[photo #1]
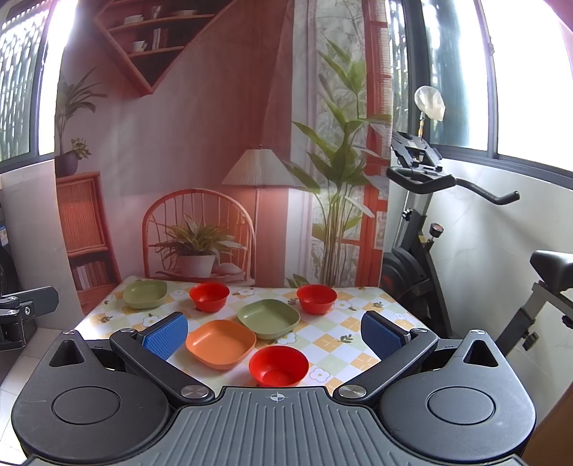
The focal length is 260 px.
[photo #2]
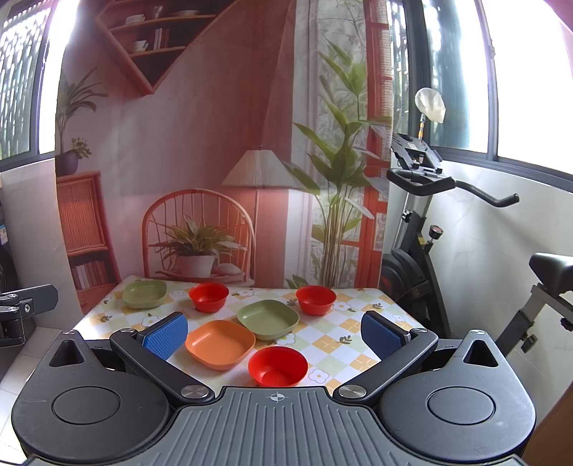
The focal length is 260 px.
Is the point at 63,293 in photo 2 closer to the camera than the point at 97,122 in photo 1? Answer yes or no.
No.
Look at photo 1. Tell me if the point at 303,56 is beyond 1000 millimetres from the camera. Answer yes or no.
No.
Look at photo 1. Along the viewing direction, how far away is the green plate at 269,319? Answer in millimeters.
705
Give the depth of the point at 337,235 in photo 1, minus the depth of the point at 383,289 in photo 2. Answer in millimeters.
-170
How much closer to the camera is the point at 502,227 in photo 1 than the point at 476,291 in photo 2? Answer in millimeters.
144
